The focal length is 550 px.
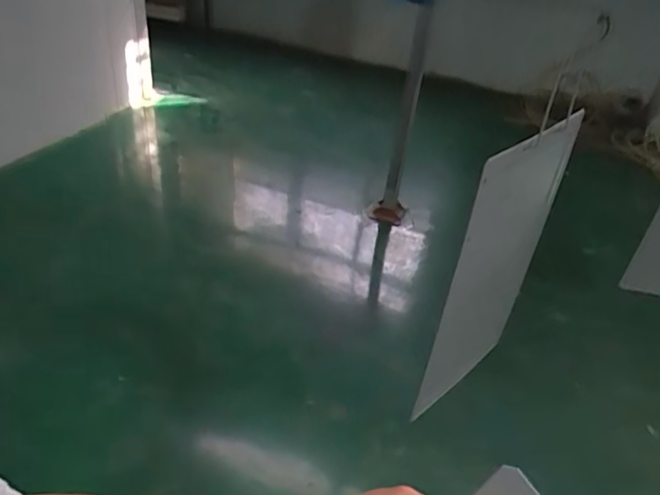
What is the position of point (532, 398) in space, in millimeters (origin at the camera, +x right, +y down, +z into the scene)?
(828, 621, 2266)

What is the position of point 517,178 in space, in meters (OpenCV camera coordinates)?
(0.275, -0.101, 0.812)

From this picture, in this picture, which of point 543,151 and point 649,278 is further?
point 649,278

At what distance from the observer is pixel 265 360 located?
198.7 centimetres

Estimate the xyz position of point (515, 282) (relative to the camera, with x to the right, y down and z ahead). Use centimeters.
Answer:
(33.9, 6.4, 100.9)

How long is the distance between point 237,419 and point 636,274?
4.548 ft

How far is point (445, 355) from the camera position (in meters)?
0.955

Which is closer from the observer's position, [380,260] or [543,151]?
[543,151]

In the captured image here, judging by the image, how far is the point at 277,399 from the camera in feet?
6.546

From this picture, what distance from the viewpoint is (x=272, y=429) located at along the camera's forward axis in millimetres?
1999

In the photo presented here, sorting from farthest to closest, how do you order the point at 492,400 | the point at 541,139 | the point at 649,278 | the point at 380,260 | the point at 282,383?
the point at 380,260, the point at 492,400, the point at 282,383, the point at 649,278, the point at 541,139

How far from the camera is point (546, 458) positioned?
226.0cm

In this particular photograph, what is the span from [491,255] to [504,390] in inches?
61.40

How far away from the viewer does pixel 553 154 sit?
0.861 m

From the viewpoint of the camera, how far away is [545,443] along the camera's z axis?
7.453 feet

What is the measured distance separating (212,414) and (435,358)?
1.293 meters

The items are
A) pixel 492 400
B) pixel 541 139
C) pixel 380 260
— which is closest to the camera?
pixel 541 139

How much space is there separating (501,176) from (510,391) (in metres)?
1.710

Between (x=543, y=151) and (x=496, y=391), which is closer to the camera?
(x=543, y=151)

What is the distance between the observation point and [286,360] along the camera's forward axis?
199.5 cm

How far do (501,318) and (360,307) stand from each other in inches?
45.74

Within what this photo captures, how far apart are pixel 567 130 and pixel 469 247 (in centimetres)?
24.1

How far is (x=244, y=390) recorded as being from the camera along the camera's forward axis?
199.3 centimetres
